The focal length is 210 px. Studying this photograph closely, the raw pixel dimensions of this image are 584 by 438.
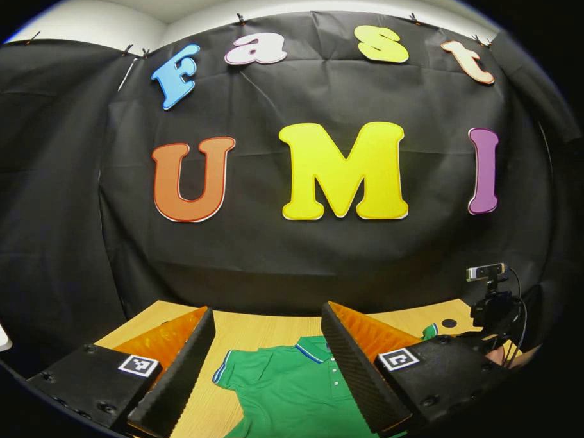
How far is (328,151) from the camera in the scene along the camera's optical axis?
0.491 m

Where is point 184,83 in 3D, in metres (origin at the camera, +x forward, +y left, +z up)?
(0.488, 0.360, 0.540)

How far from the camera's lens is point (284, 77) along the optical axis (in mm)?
474

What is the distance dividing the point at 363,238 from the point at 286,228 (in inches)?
8.02

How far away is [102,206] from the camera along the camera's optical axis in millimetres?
498

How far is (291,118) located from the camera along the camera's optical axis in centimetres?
49.1

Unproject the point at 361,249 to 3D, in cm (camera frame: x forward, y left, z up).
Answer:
(52.0, -18.7, -9.1)

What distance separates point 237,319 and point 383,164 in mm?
642

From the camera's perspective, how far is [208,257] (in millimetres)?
545

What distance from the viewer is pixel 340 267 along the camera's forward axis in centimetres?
52.8

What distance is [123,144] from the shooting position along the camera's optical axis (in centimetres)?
49.6

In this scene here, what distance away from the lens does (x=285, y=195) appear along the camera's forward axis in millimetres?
518

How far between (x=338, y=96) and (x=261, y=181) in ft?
1.170

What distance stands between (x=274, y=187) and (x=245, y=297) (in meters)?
0.372

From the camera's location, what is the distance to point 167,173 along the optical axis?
0.529 meters

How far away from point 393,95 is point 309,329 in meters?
0.818

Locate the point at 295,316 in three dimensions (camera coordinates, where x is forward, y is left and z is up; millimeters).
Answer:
(567, -15, -340)

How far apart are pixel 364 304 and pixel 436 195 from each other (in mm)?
431
